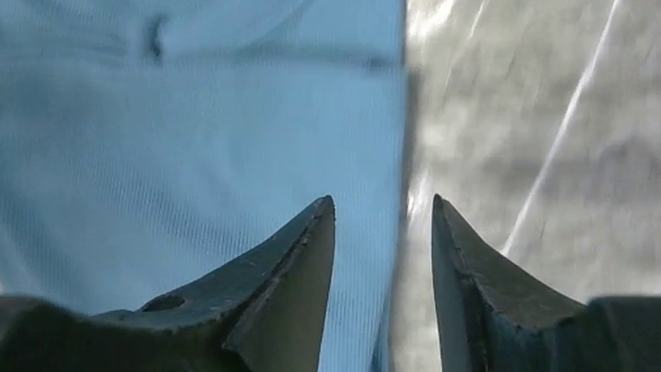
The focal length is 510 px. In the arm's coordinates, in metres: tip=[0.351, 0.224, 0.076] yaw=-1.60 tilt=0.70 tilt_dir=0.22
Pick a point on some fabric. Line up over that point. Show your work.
Fabric: at (189, 75)
Where the gripper would land: (419, 161)
Error right in the picture ≈ -0.100 m
Error up in the picture ≈ 0.035 m
Picture right, in the arm's axes = (cos(yaw), sin(yaw)) = (cos(-1.60), sin(-1.60)) = (-0.029, -1.000)
Picture up, in the arm's axes = (-sin(yaw), cos(yaw)) = (1.000, -0.029)
Move = error right × picture right + error up × picture up = -0.100 × (-0.029, -1.000) + 0.035 × (1.000, -0.029) = (0.038, 0.099) m
Goal = tip + move = (0.351, 0.224) + (0.038, 0.099) = (0.389, 0.323) m
Distance to move = √(0.038² + 0.099²) = 0.106 m
Lined up to begin with (within 0.02 m)? 0.106 ≥ 0.02, so no
